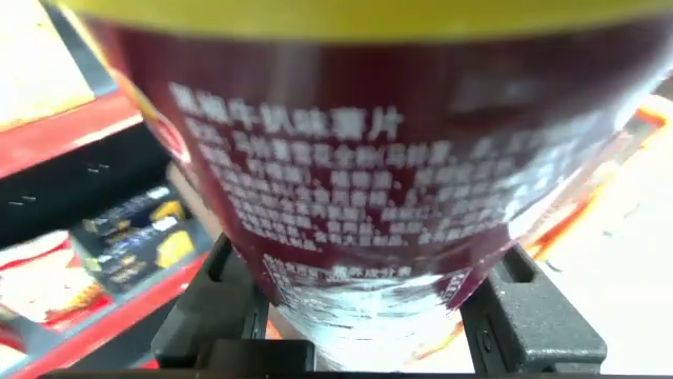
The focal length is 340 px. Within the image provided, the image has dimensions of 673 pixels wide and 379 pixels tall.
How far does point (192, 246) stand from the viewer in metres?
0.728

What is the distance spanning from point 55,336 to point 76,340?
0.108 feet

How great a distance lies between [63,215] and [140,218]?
12.7cm

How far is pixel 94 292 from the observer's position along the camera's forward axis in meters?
0.603

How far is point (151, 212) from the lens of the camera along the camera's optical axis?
2.241 feet

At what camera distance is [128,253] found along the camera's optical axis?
0.617m

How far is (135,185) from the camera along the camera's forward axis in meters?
0.699

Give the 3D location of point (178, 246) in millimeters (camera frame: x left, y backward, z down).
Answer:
(320, -699, 120)

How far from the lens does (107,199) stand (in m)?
0.673

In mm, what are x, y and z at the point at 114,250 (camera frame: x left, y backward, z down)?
(399, -616, 112)

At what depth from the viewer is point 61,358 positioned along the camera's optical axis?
0.601 metres

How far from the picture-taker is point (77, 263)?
559 millimetres

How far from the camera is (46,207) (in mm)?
603

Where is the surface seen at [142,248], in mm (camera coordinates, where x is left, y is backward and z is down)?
(358, -636, 113)
